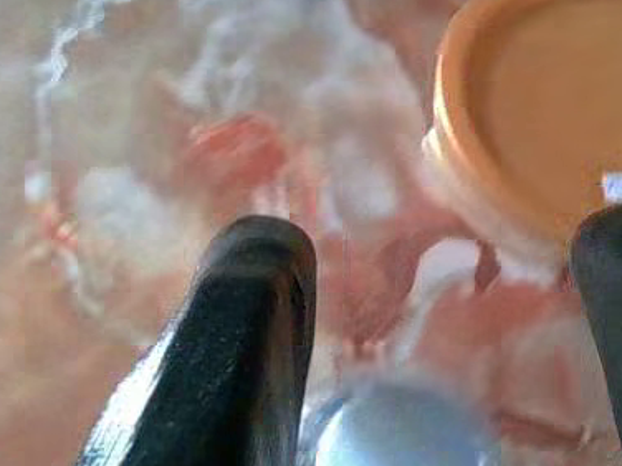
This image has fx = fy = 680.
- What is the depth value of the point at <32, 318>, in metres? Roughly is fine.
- 0.27 metres.
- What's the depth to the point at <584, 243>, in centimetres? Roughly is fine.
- 9 centimetres.
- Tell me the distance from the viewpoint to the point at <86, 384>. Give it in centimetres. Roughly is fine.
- 26 centimetres.
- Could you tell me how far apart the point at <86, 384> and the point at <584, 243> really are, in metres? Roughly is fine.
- 0.21 metres.
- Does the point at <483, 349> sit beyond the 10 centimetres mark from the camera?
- Yes.
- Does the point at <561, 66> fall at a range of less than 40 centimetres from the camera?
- Yes.
